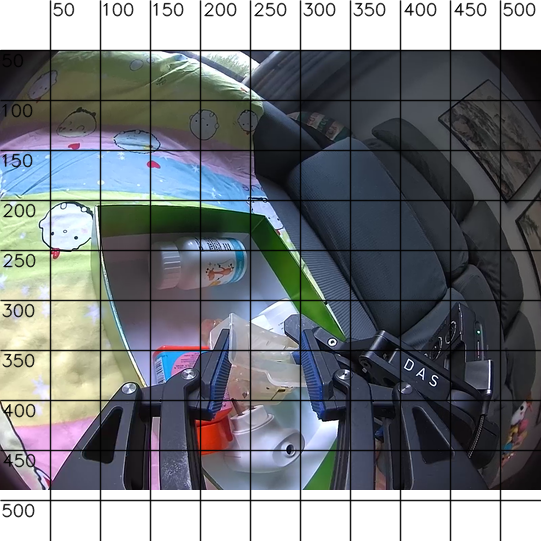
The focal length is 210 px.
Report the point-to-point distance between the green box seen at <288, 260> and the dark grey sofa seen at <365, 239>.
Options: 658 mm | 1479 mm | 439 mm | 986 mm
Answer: 439 mm
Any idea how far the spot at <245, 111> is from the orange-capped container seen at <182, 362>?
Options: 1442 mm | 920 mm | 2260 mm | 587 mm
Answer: 587 mm
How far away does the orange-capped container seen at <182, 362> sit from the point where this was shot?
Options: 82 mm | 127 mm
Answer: 127 mm
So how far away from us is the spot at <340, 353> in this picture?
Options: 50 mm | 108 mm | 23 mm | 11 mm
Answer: 108 mm
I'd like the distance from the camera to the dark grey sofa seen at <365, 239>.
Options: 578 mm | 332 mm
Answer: 578 mm
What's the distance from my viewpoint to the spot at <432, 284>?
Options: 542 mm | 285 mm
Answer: 542 mm
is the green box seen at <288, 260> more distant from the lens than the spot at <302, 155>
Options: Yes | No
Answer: No
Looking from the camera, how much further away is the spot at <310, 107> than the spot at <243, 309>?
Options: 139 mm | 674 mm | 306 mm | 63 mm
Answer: 674 mm
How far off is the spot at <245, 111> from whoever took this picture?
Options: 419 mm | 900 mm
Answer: 419 mm
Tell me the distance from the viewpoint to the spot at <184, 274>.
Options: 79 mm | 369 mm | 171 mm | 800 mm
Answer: 171 mm
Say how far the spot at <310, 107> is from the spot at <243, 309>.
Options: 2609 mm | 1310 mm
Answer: 1310 mm
